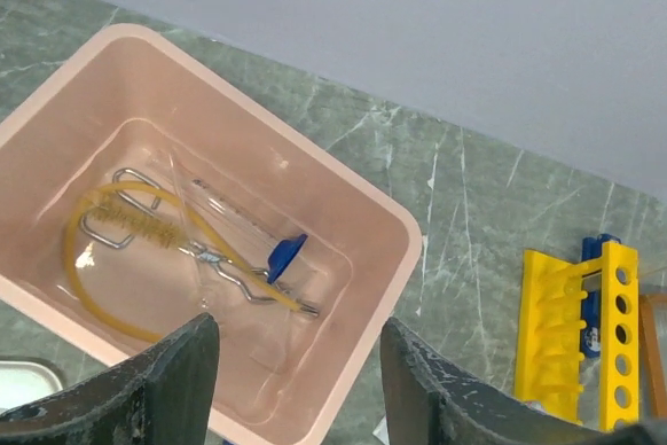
- Distance from the end of the fingers to the blue cap @ (x=289, y=247), please. Answer in inches. Digits only.
= 12.5
